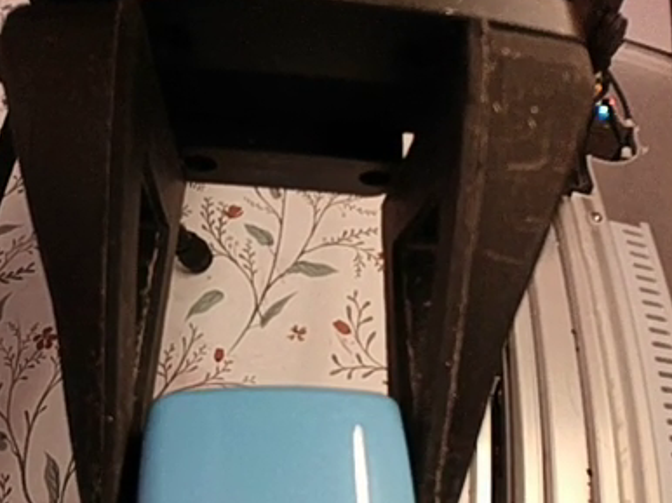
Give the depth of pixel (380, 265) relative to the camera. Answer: 36.3 cm.
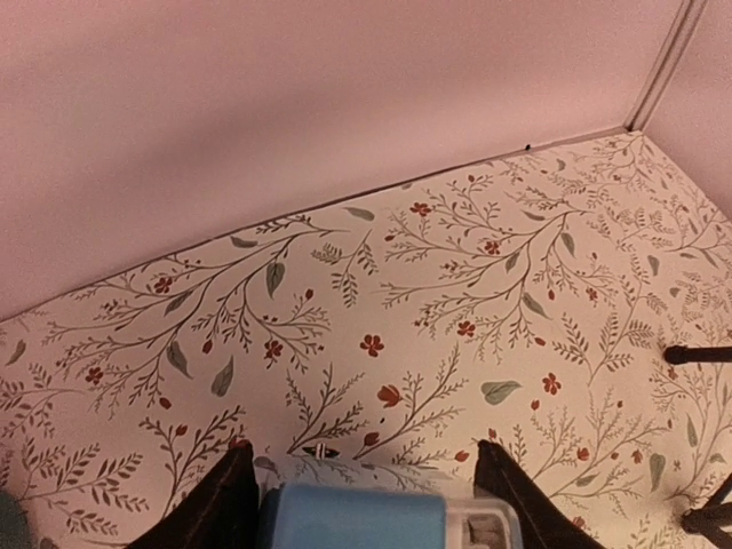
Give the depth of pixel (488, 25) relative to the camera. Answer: 29.2 cm.
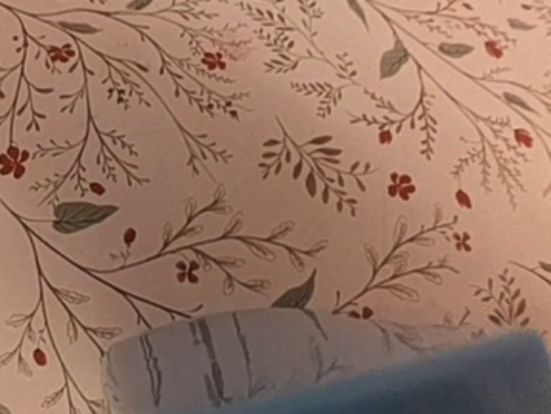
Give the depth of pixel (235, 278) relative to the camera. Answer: 24.6 cm.
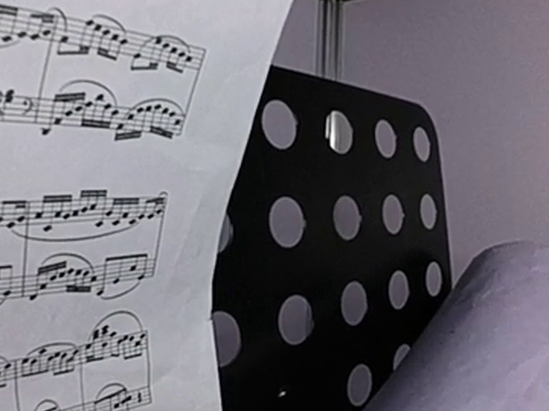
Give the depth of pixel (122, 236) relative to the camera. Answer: 15.4 cm.
